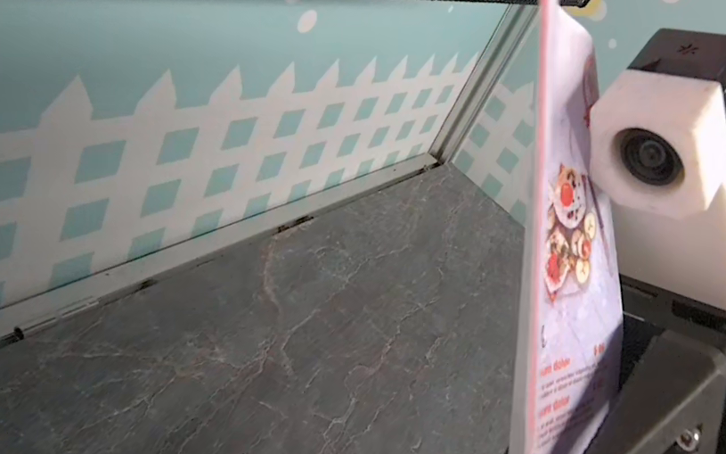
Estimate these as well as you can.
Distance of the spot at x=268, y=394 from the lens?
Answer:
Approximately 503 millimeters
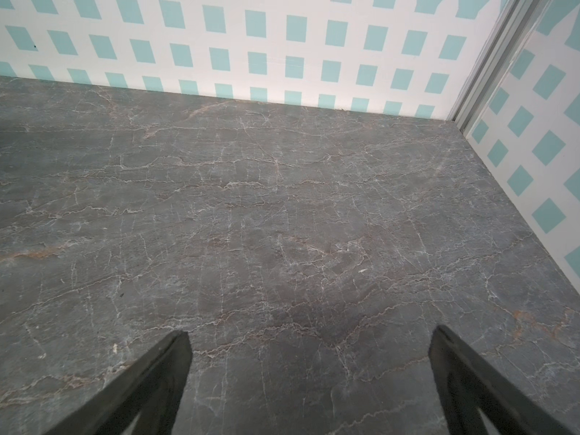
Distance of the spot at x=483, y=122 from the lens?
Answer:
Approximately 366 millimeters
